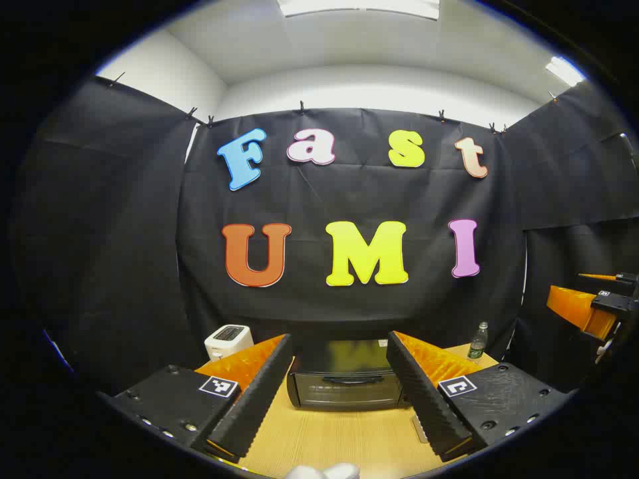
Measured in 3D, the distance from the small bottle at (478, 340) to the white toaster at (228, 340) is 32.4 in.
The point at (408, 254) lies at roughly 31.9 in from the camera.
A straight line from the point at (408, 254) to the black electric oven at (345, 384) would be 24.3 in long.
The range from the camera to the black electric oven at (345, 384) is 14.8 in.
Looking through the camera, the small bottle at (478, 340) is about 18.4 in away.
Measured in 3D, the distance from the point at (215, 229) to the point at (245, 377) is 36.3 in.
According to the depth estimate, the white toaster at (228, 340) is 22.7 in from the camera.
